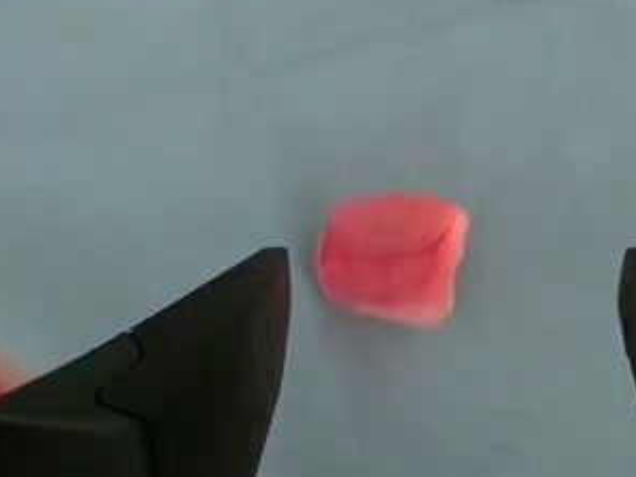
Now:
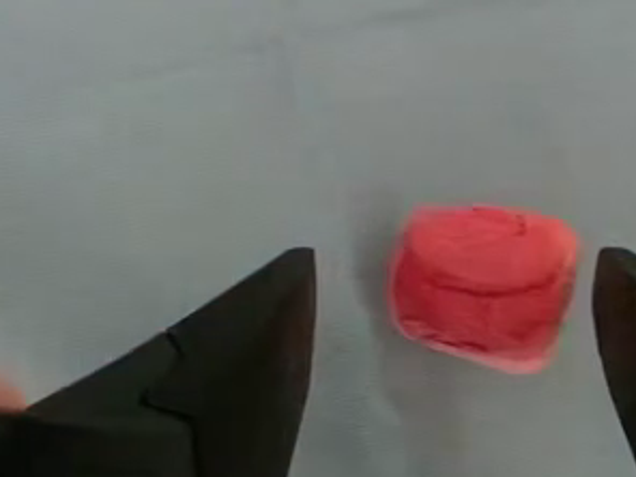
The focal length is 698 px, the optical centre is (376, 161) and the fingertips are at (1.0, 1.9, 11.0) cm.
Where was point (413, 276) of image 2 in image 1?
[335, 251]
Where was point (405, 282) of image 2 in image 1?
[329, 257]
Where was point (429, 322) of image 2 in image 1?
[345, 279]
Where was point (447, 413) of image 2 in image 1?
[371, 360]
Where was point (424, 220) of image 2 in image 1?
[343, 208]
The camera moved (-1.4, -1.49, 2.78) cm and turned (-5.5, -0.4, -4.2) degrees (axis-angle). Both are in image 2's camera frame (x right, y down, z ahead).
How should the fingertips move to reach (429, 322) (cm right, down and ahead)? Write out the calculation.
In image 1: (345, 279)
Lens distortion: small
With the camera's turn undone = (345, 279) rotated by (5.5, 0.4, 4.2) degrees = (344, 209)
Shift in y = 209 - 322 = -113 px
Pixels from centre = 209 - 161 = 48 px
Depth = (focal length * move down - pixels from centre * move ahead) / shift = (698 * (-1.49) - 48 * 2.78) / (-113) = (-1040.02 - 133.44) / (-113) = -1173.46 / (-113) = 10.4 cm
Right of the camera = (x - centre x) * depth / focal length = (429 - 376) * 10.4 / 698 = 0.8 cm
Down from the camera = (y - centre y) * depth / focal length = (322 - 161) * 10.4 / 698 = 2.4 cm
Offset = (right, down, depth) - fingertips = (0.8, 2.4, 10.4) - (1.0, 1.9, 11.0) = (-0.2, 0.5, -0.6) cm
Would the fingertips close on that exact spot? yes
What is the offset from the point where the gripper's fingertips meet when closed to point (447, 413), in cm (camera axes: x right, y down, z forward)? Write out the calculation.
In image 1: (371, 360)
Lens distortion: small
With the camera's turn undone = (371, 360) rotated by (5.5, 0.4, 4.2) degrees = (364, 289)
Shift in y = 289 - 413 = -124 px
Pixels from centre = 289 - 161 = 128 px
Depth = (focal length * move down - pixels from centre * move ahead) / shift = (698 * (-1.49) - 128 * 2.78) / (-124) = (-1040.02 - 355.84) / (-124) = -1395.86 / (-124) = 11.3 cm
Right of the camera = (x - centre x) * depth / focal length = (447 - 376) * 11.3 / 698 = 1.1 cm
Down from the camera = (y - centre y) * depth / focal length = (413 - 161) * 11.3 / 698 = 4.1 cm
Offset = (right, down, depth) - fingertips = (1.1, 4.1, 11.3) - (1.0, 1.9, 11.0) = (0.1, 2.2, 0.3) cm
Would the fingertips close on that exact spot? no
